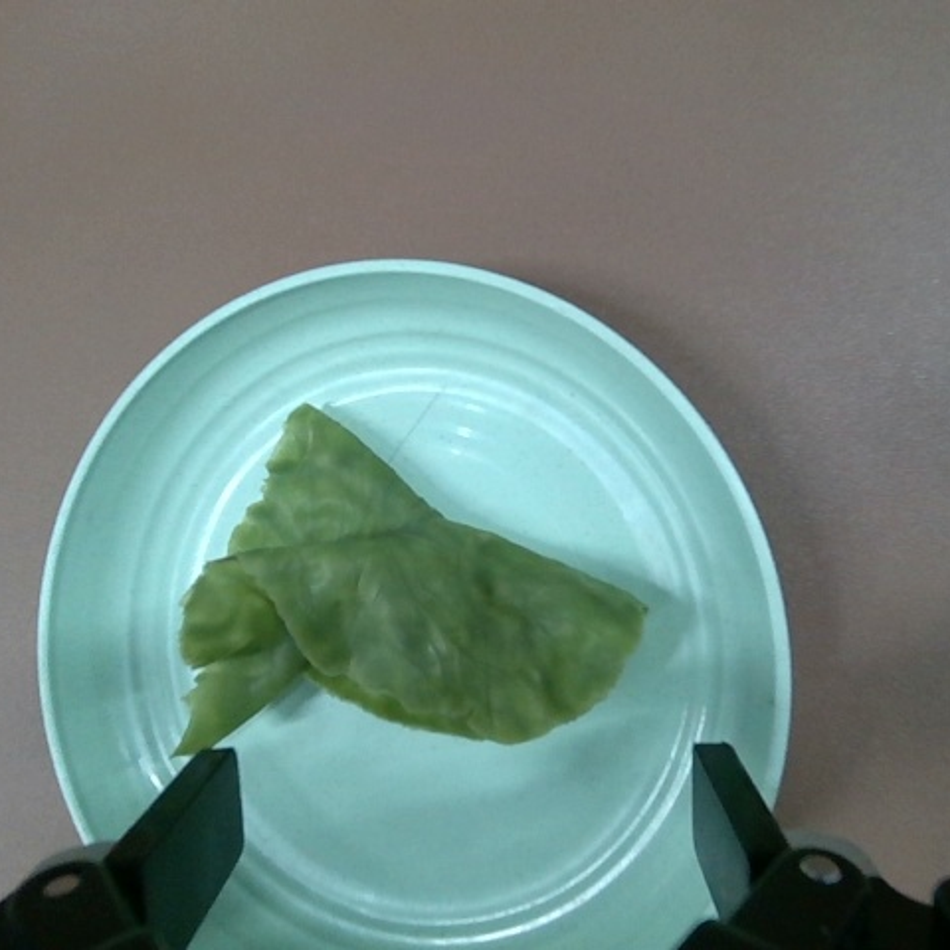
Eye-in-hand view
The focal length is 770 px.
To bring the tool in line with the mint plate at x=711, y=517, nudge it right.
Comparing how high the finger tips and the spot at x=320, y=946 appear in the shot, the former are higher.
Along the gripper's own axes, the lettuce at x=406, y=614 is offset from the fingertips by 1 centimetre to the left, 3 centimetres up and 1 centimetre forward.
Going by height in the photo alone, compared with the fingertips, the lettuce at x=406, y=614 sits higher.
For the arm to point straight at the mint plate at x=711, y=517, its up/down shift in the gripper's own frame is 5 centimetres up.
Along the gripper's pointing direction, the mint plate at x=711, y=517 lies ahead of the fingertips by 2 centimetres.
